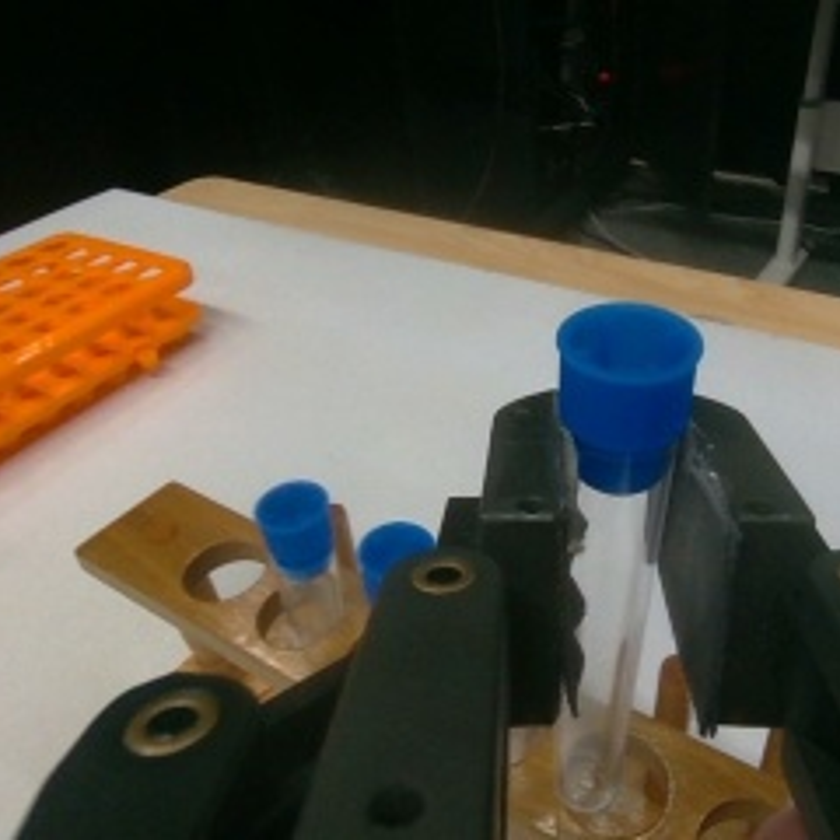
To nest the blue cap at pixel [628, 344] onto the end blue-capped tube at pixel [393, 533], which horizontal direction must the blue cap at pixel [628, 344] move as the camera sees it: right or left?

left

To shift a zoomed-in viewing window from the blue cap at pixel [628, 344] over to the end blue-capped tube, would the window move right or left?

left

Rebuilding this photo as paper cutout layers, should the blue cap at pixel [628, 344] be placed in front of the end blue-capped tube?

yes

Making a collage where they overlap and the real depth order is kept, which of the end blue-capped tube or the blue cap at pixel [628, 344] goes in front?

the blue cap

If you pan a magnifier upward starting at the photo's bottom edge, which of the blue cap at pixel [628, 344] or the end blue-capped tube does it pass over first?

the end blue-capped tube

